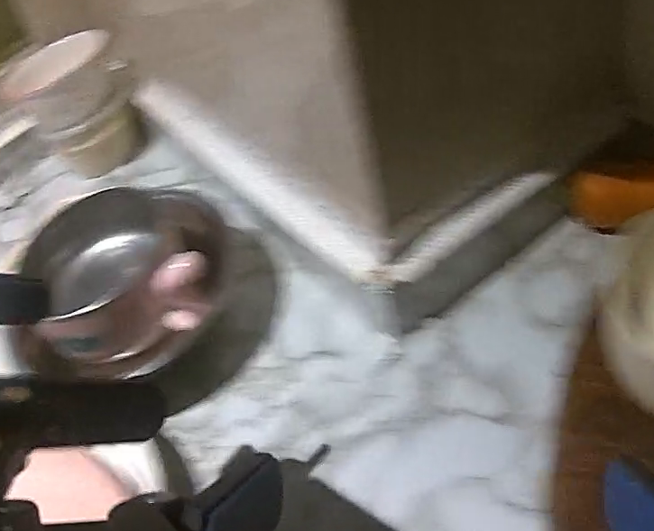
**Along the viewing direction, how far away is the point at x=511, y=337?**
16.5 inches

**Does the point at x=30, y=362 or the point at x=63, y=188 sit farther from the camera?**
The point at x=63, y=188

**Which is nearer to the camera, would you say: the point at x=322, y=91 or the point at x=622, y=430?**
The point at x=622, y=430

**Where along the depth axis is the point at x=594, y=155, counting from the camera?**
17.8 inches

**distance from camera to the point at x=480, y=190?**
16.7 inches

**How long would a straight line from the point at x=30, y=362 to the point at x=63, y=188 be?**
11.8 inches

